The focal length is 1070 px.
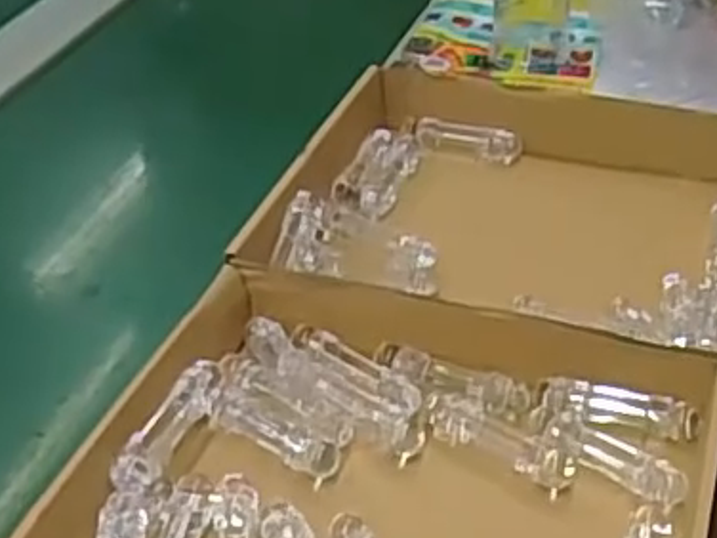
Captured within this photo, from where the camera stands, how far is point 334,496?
0.58 metres

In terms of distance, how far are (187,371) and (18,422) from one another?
0.980 ft

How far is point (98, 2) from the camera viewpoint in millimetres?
1203

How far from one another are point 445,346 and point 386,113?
0.911 feet

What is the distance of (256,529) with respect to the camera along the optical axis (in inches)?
21.55

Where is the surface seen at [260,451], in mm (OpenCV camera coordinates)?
(-54, 104, 604)

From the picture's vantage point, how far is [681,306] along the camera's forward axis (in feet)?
2.20

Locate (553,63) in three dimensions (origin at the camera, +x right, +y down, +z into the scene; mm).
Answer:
(183, -187, 1003)

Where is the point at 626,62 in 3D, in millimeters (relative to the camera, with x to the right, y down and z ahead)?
(237, -180, 947)

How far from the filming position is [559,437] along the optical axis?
58.9 cm

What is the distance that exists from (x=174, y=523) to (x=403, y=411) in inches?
5.75

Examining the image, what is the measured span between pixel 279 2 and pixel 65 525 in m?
1.28

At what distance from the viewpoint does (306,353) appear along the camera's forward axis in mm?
647

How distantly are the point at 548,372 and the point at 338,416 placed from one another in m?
0.13

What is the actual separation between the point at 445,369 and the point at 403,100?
0.993 feet

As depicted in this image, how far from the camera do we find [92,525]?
0.54m

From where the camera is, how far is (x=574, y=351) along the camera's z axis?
617mm

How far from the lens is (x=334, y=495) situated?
0.58 metres
